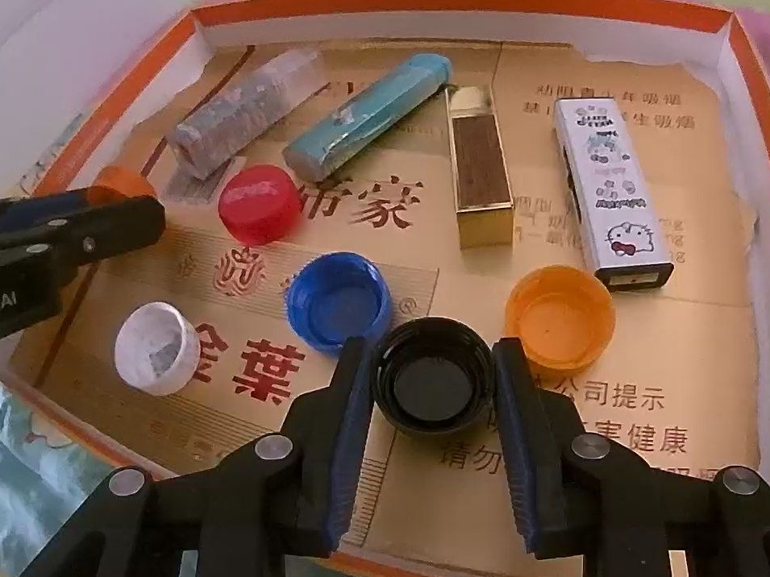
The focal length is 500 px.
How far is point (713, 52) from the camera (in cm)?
19.6
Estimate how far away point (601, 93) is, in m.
0.202
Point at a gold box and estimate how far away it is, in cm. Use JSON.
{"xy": [480, 180], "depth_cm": 15.0}
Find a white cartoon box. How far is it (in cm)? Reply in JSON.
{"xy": [608, 188], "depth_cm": 15.3}
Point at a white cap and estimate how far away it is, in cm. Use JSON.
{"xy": [156, 346], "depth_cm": 14.8}
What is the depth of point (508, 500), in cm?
11.2
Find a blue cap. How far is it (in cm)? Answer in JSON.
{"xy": [338, 302], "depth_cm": 14.7}
